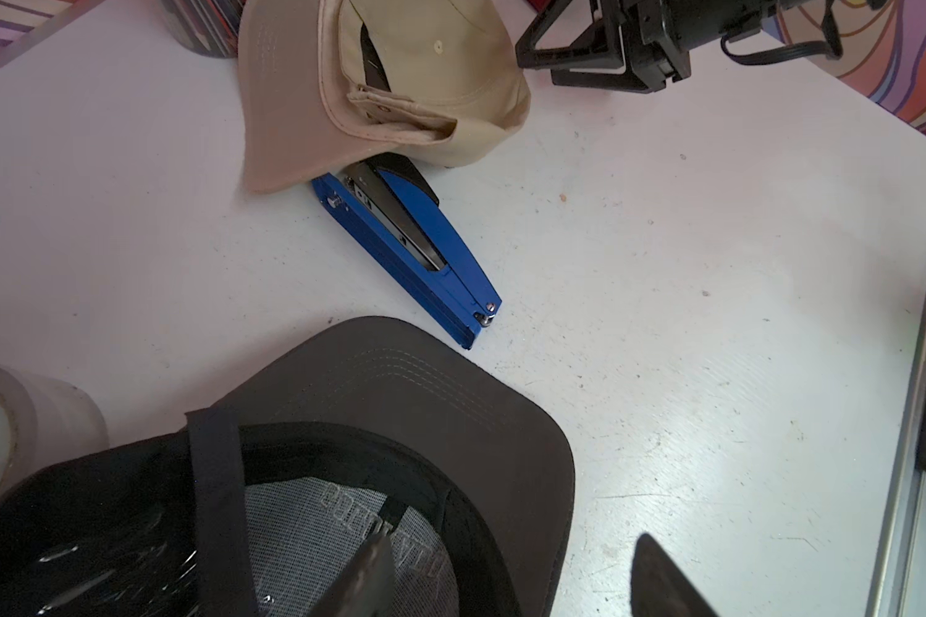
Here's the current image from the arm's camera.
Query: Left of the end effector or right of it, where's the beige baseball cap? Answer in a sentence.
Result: To grasp the beige baseball cap, the jaws have to slide left.
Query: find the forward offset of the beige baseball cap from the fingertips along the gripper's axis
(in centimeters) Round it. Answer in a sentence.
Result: Moving straight along its axis, the tool tip reaches the level of the beige baseball cap after 24 centimeters.
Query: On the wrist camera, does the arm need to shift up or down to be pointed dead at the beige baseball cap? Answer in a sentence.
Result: From the wrist cam's viewpoint, getting the tool on the beige baseball cap means going up.
